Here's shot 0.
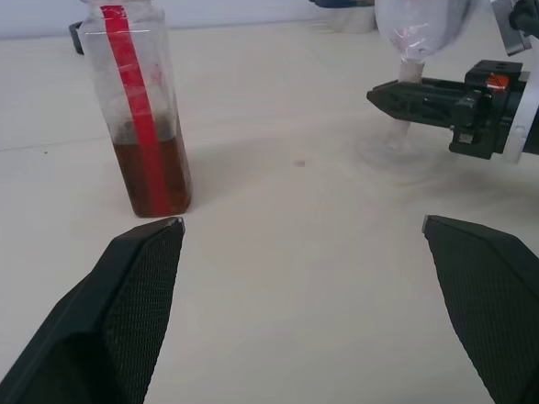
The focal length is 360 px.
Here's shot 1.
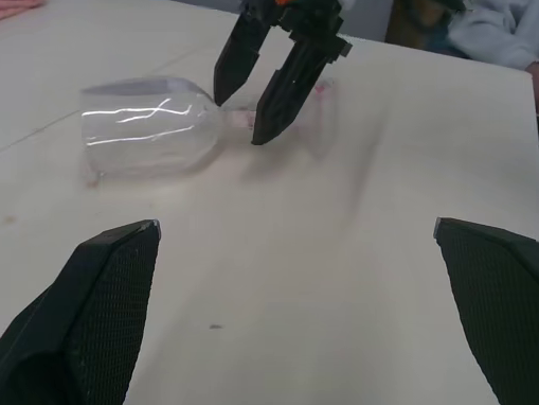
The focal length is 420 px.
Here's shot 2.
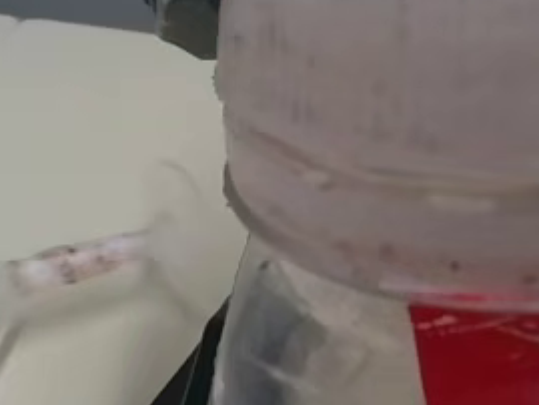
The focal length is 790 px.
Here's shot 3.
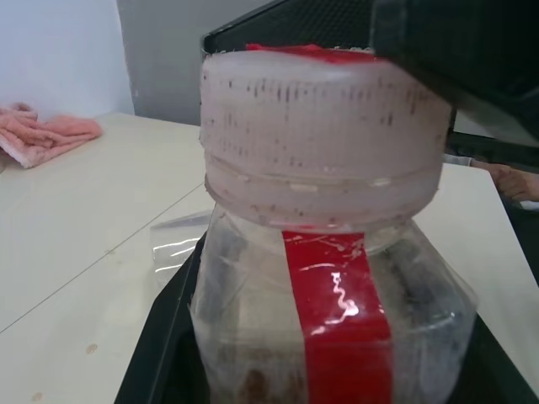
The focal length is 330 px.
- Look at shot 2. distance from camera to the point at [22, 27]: 59.2 centimeters
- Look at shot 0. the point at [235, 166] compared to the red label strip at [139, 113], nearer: the red label strip at [139, 113]
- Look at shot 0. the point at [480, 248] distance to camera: 7.7 centimeters
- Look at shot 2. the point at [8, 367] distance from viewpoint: 29.8 centimeters
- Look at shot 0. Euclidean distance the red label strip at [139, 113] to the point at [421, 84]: 19.9 centimeters
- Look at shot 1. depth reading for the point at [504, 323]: 7.6 centimeters
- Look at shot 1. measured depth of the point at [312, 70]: 26.7 centimeters
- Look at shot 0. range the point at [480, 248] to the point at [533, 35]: 19.3 centimeters
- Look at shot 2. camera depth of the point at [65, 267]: 33.1 centimeters
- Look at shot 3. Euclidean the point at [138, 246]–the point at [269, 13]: 32.5 centimeters
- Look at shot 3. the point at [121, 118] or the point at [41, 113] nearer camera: the point at [41, 113]
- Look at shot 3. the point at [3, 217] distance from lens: 38.4 centimeters
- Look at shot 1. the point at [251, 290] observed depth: 22.3 centimeters
